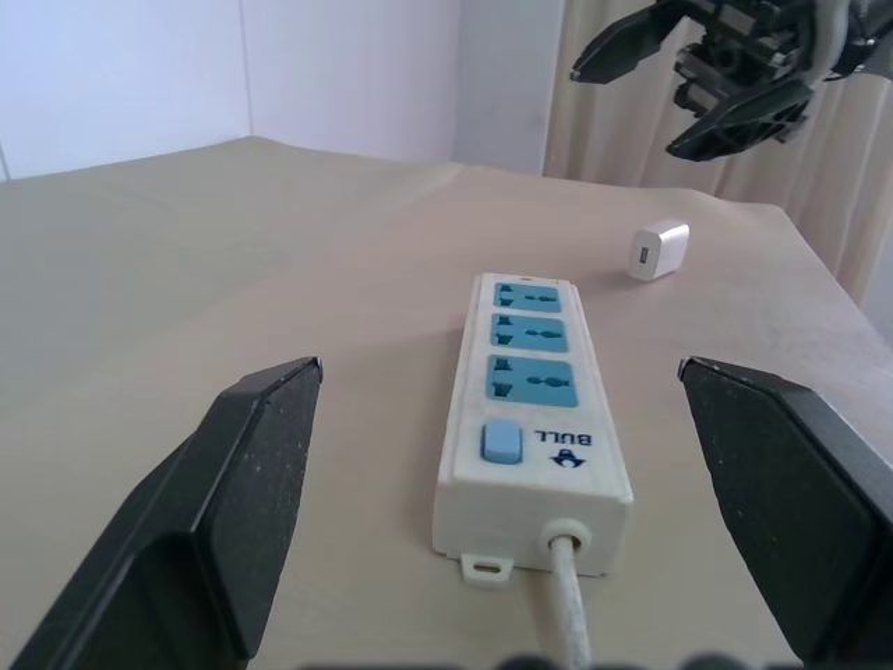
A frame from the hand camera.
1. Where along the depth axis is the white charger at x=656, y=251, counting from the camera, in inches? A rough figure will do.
16
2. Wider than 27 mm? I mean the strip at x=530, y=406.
yes
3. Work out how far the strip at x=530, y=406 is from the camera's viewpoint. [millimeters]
189
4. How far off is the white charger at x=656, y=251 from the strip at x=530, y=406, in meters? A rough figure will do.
0.25
